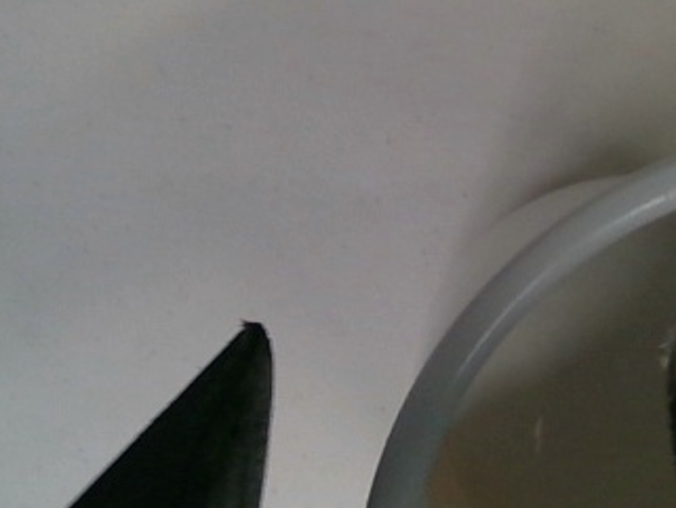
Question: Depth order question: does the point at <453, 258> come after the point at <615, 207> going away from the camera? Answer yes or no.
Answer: Yes.

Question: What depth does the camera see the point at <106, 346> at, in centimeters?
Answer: 17.2 centimeters.

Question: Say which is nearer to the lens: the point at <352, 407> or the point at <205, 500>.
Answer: The point at <205, 500>.

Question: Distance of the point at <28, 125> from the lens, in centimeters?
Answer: 17.2 centimeters.

